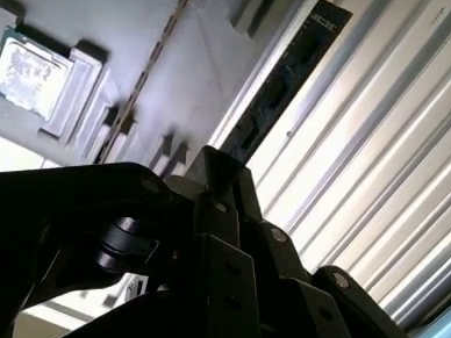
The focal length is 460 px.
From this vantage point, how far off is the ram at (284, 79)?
Depth: 139 millimetres.

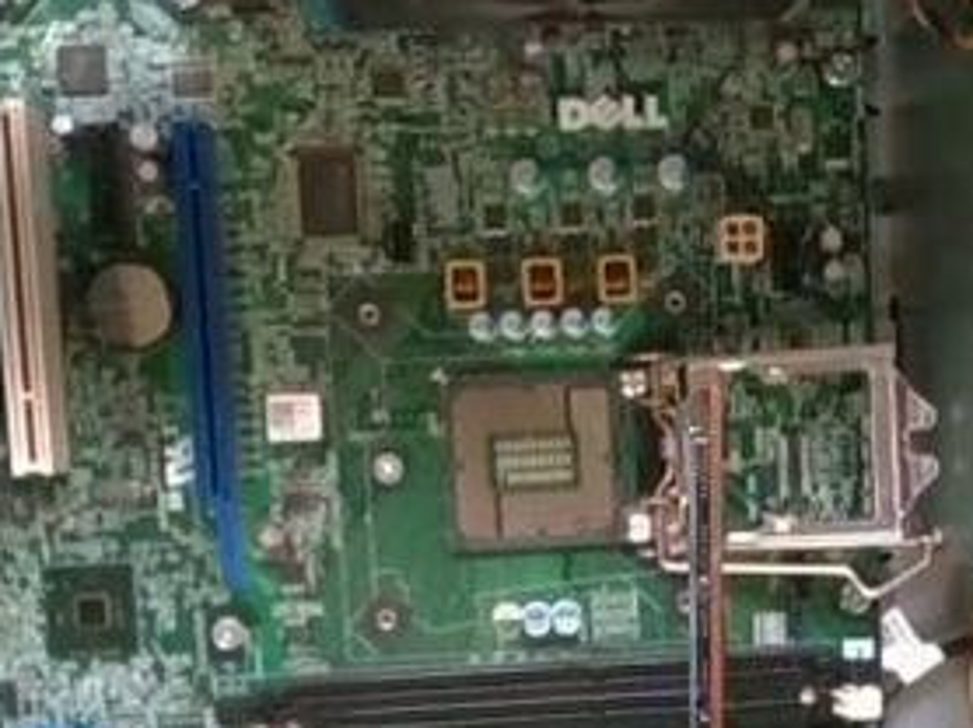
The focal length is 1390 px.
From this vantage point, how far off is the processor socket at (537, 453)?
Depth: 343 millimetres.

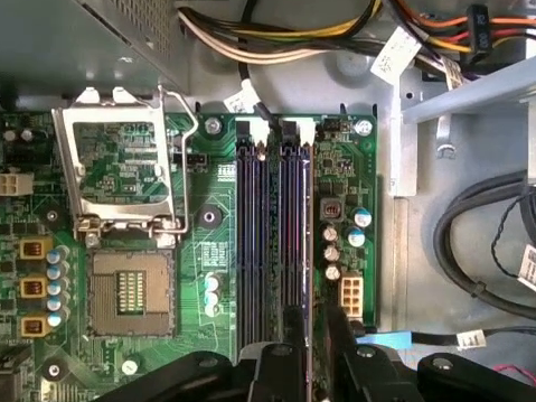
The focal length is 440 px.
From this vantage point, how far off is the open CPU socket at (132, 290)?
Depth: 211 millimetres.

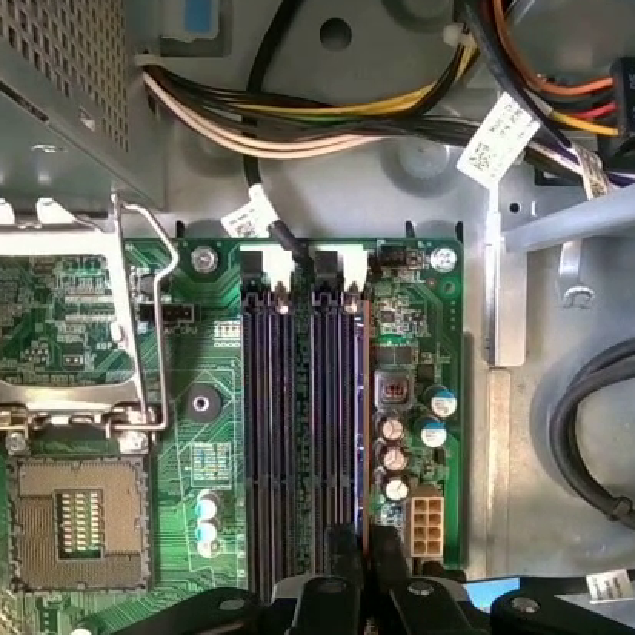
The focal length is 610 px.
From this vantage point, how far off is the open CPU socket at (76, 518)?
Depth: 185 millimetres.

